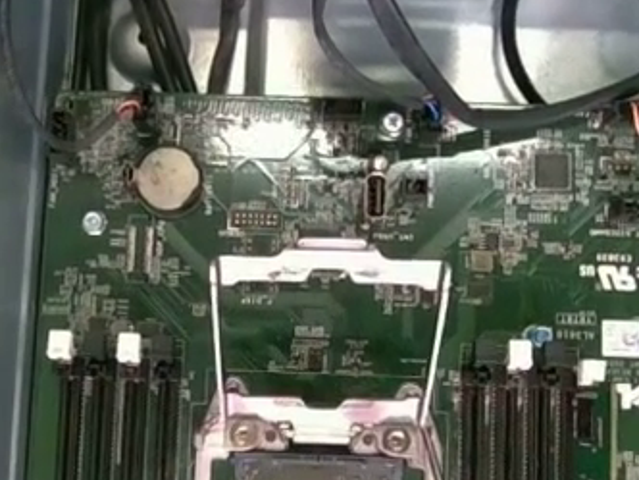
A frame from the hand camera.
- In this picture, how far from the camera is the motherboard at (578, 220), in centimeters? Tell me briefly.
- In this image, the depth of the motherboard at (578, 220) is roughly 24.9 cm.
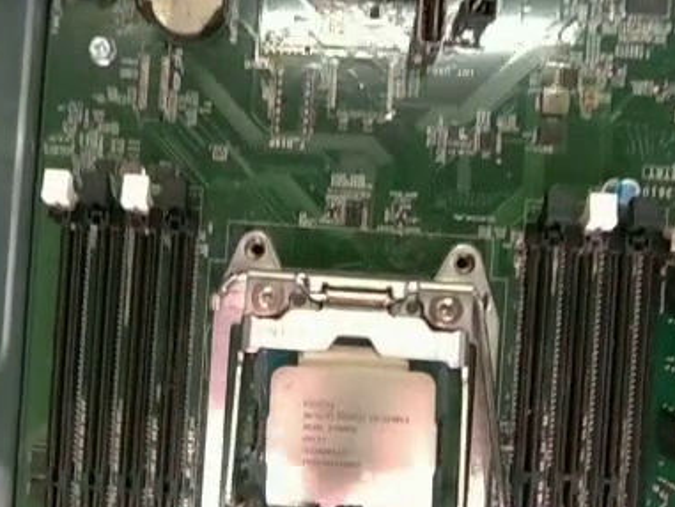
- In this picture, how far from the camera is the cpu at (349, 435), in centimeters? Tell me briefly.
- In this image, the depth of the cpu at (349, 435) is roughly 18.2 cm.
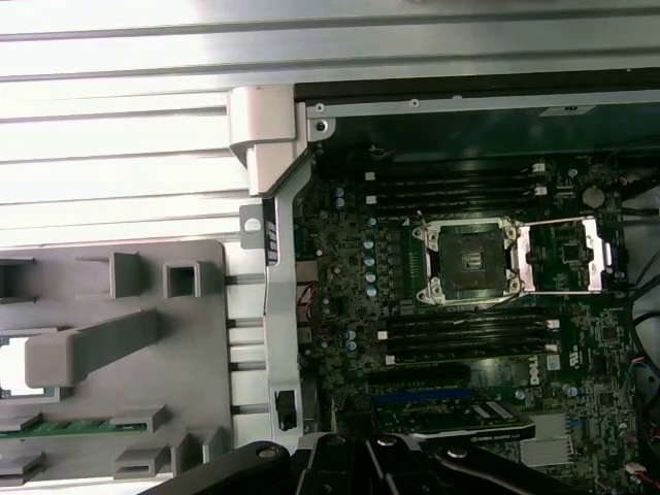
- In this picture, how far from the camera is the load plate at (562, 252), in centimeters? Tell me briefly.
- In this image, the depth of the load plate at (562, 252) is roughly 36.6 cm.
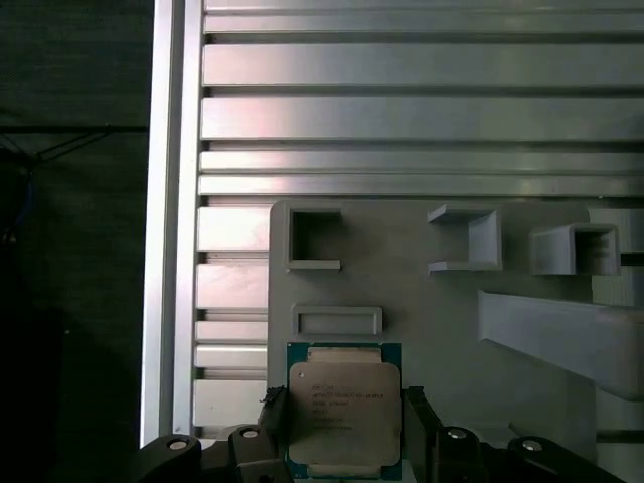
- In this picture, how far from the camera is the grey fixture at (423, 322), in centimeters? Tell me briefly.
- In this image, the depth of the grey fixture at (423, 322) is roughly 26.6 cm.
